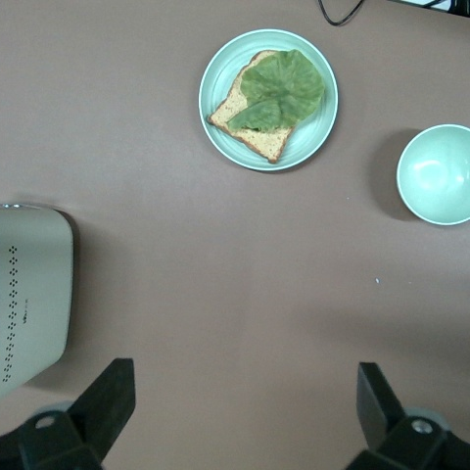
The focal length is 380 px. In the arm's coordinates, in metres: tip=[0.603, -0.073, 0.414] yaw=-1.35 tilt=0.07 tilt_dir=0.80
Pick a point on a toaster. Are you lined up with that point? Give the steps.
Toaster: at (14, 249)
Going straight down, the gripper lands at: (274, 271)
Offset right in the image ~ -0.304 m
Offset up in the image ~ 0.047 m
Image right, in the arm's axes = (cos(yaw), sin(yaw)) = (cos(-1.35), sin(-1.35)) = (0.219, -0.976)
Image up, in the arm's axes = (-sin(yaw), cos(yaw)) = (0.976, 0.219)
Move = offset right * image right + offset up * image up = -0.304 * (0.219, -0.976) + 0.047 * (0.976, 0.219) = (-0.021, 0.307) m
New position = tip + move = (0.603, -0.073) + (-0.021, 0.307) = (0.582, 0.234) m
Length of the move = sqrt((-0.021)**2 + 0.307**2) = 0.308 m
Lined up (within 0.02 m)? 0.308 >= 0.02, so no
